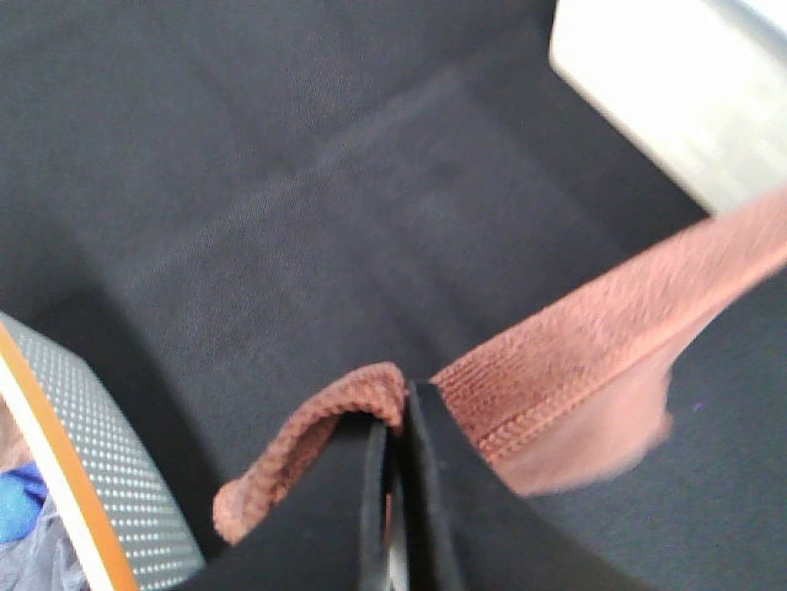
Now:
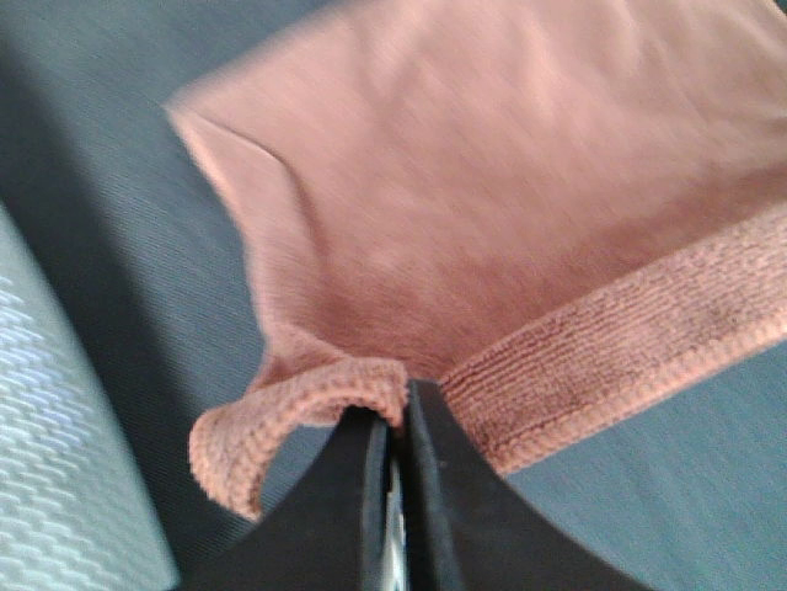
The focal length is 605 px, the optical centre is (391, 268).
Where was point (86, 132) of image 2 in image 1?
[173, 343]
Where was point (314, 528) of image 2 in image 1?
on the gripper
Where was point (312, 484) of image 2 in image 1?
on the gripper
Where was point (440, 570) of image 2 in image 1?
on the gripper
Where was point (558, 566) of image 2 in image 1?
on the gripper
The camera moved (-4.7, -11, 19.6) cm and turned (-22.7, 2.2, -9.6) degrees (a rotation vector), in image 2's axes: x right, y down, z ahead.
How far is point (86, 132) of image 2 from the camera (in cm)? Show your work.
In image 1: (173, 343)
Lens distortion: small
With the camera's turn undone = (173, 343) rotated by (22.7, -2.2, 9.6) degrees = (147, 56)
Shift in y = 56 - 132 = -76 px
Pixels from centre = 56 - 268 = -212 px
Depth = (focal length · move down - pixels from centre · move ahead) / shift = (605 · (-11) - (-212) · 19.6) / (-76) = (-6655 - (-4155.2)) / (-76) = -2499.8 / (-76) = 32.9 cm
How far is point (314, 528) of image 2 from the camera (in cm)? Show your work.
In image 1: it moves with the camera, so can't triangulate
Estimated depth ≈ 7.1 cm
